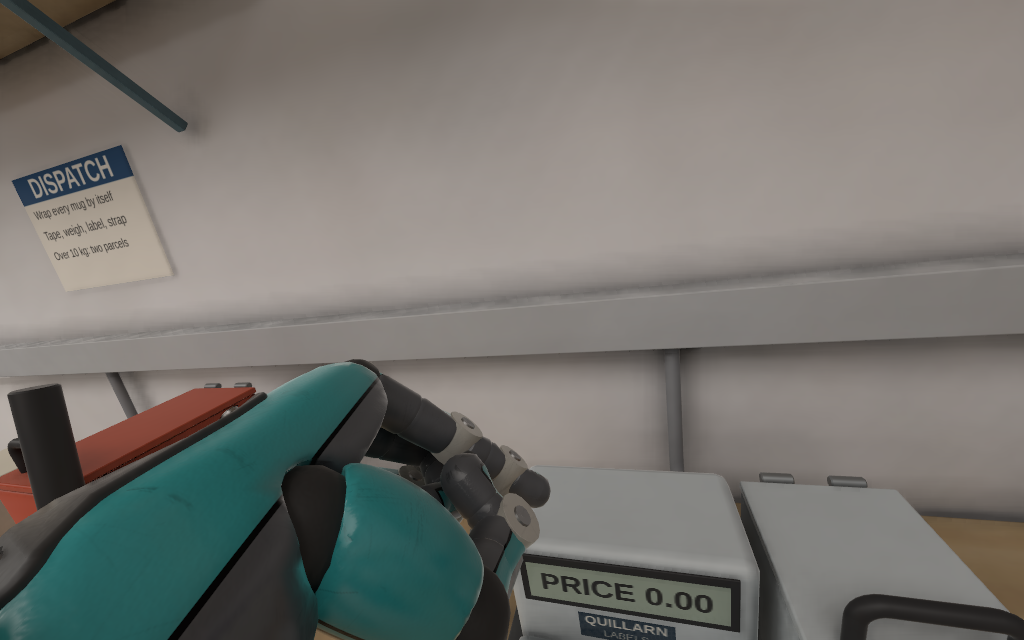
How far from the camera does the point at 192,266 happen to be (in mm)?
607

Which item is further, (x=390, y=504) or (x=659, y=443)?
(x=659, y=443)

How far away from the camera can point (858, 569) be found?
0.244 metres

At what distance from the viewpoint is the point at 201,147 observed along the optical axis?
53.2cm

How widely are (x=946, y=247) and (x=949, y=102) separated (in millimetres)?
124

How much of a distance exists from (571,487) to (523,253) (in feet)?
0.855

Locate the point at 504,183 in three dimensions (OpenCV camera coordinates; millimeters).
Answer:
(-9, -157, 435)

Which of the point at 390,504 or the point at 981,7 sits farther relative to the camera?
the point at 981,7

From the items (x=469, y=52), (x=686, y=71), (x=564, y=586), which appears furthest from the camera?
(x=469, y=52)

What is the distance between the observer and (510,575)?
0.231ft

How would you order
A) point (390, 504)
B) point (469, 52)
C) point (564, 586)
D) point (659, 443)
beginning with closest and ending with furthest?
1. point (390, 504)
2. point (564, 586)
3. point (469, 52)
4. point (659, 443)

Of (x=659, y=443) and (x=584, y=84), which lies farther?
(x=659, y=443)

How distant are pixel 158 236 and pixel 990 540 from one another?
3.681ft

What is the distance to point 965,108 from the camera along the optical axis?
1.033 ft

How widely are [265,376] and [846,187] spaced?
2.671ft

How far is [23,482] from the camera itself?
1.189 ft

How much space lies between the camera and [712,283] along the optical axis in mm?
394

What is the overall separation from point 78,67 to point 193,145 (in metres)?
0.214

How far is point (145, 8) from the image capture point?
48.9cm

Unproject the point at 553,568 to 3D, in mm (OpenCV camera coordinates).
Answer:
(31, 187, 283)

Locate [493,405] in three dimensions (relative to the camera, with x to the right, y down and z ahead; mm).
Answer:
(-26, 121, 533)

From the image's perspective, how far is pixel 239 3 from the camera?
0.454 meters

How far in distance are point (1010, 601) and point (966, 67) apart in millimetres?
451
